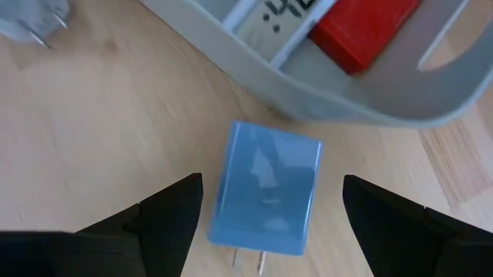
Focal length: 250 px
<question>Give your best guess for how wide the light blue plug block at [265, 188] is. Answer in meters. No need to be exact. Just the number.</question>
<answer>0.04</answer>
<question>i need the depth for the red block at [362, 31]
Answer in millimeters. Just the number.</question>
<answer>132</answer>
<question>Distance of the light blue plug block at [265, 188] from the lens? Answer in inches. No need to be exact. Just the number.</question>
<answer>5</answer>
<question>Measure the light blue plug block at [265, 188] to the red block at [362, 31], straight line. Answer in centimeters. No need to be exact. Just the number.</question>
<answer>10</answer>
